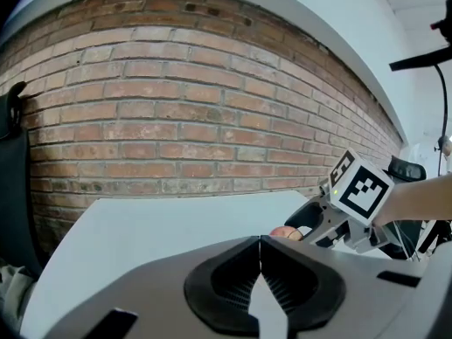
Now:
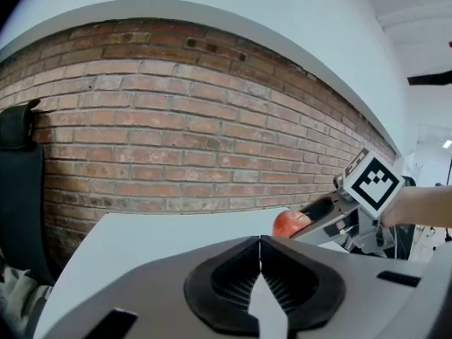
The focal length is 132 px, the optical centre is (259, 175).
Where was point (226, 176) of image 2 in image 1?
[230, 154]
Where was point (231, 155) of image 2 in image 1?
[235, 129]
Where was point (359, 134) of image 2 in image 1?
[370, 116]
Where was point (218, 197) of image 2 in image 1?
[220, 177]
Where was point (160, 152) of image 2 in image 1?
[153, 125]
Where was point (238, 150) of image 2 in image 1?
[243, 123]
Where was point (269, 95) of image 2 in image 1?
[278, 63]
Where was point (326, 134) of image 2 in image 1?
[338, 113]
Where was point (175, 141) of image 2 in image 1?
[170, 112]
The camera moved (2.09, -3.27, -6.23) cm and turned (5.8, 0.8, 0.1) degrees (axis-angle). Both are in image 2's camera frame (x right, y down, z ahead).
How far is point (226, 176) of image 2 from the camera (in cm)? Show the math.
In image 1: (230, 154)
Lens distortion: small
Without the rotation = (230, 154) rotated by (-5.8, -0.8, -0.1) degrees = (228, 168)
Shift in y = 168 - 176 = -8 px, too small to triangulate
Depth by eye: about 50.1 cm
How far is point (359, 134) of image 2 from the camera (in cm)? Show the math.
In image 1: (370, 116)
Lens distortion: too large to triangulate
Depth by eye: about 89.9 cm
